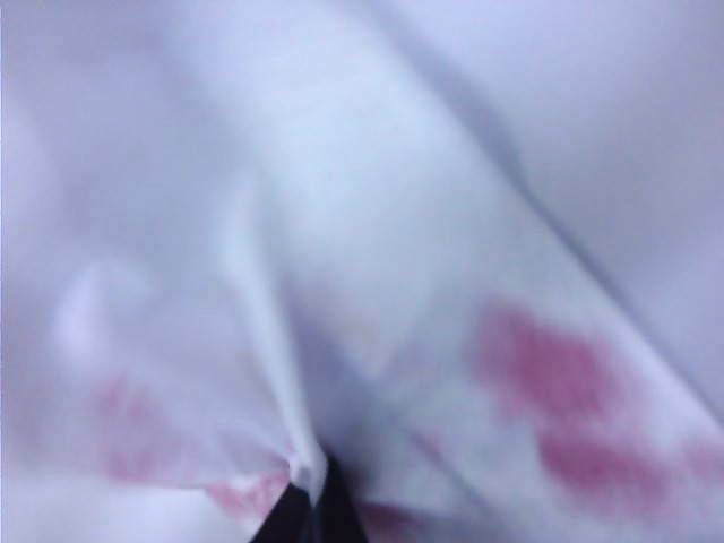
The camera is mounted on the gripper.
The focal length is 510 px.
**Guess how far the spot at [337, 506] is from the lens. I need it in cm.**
8.2

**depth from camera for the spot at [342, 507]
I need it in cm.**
8.1

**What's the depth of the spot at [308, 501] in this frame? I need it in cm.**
8.4

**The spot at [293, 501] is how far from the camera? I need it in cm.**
8.3

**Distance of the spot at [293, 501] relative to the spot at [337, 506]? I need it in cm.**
0.7

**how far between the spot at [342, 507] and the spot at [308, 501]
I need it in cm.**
0.6

